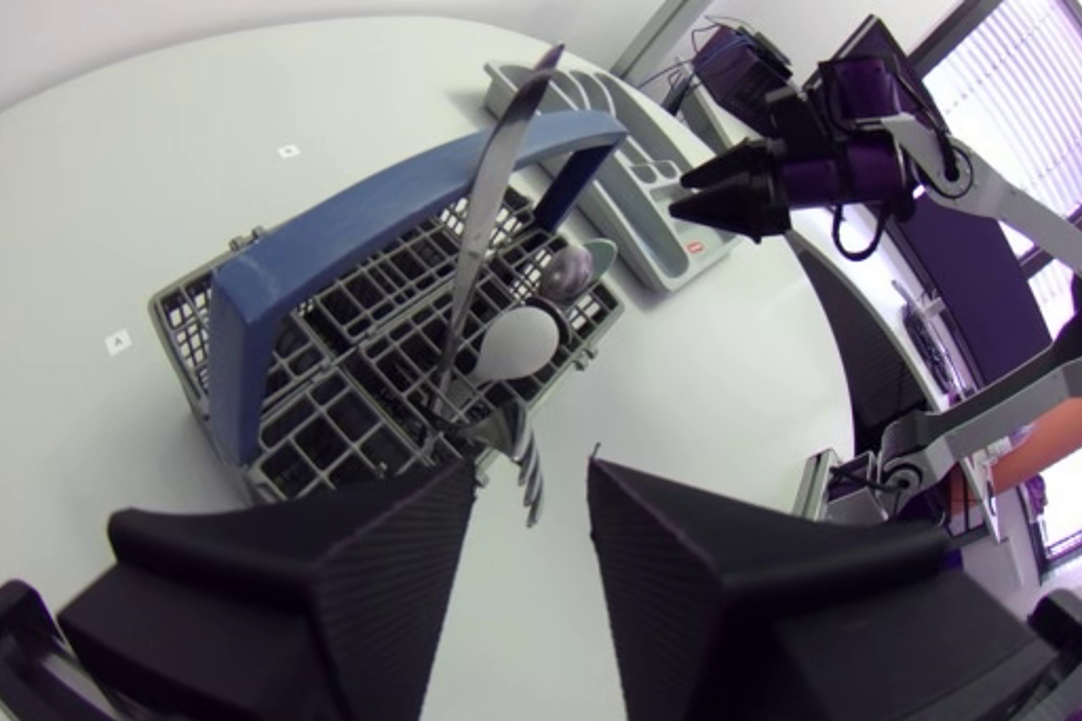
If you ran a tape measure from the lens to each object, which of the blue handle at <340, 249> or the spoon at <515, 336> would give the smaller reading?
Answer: the blue handle
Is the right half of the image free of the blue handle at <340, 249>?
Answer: yes
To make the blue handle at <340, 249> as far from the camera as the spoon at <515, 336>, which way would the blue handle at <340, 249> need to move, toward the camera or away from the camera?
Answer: away from the camera
